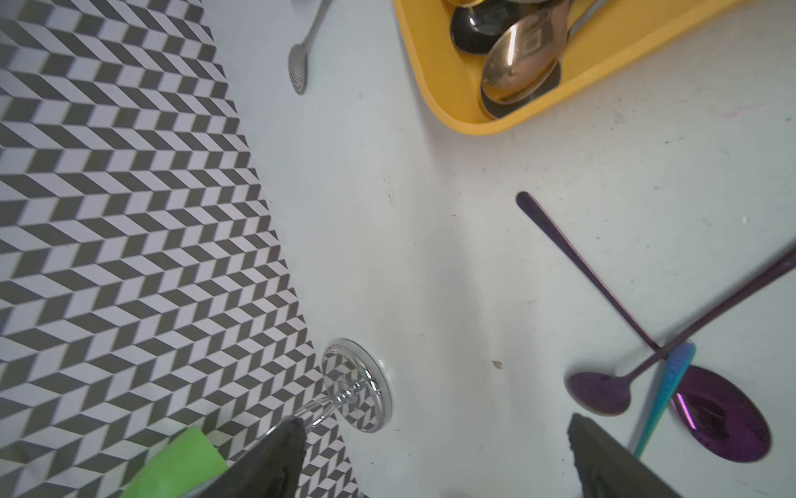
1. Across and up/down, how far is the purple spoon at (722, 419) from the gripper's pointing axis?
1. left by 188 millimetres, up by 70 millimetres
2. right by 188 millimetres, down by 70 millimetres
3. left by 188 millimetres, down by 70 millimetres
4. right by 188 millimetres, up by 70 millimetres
2. right by 188 millimetres, down by 70 millimetres
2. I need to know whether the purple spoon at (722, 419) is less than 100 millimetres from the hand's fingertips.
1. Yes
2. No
2. No
